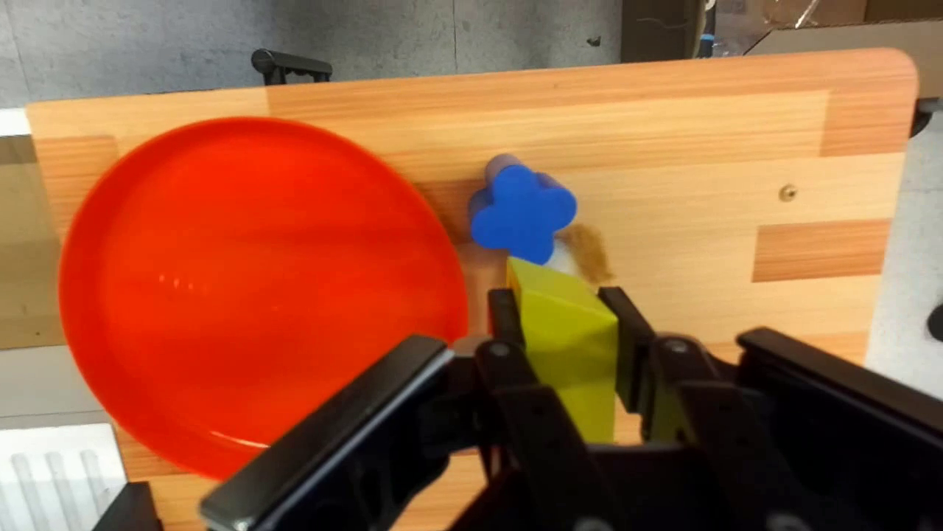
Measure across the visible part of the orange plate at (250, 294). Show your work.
True span ≈ 17.9 cm
Edge pixels: (82, 373), (402, 179)
Apparent span = √((402 − 82)² + (373 − 179)²) = 374 px
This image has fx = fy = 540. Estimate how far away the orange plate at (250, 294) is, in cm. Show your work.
Depth = focal length × true span / apparent span = 540 × 17.9 / 374 = 25.8 cm
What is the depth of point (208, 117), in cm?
24.2
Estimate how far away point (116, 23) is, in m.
0.741
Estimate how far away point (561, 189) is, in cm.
21.7
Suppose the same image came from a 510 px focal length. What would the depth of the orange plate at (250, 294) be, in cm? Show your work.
Depth = focal length × true span / apparent span = 510 × 17.9 / 374 = 24.4 cm
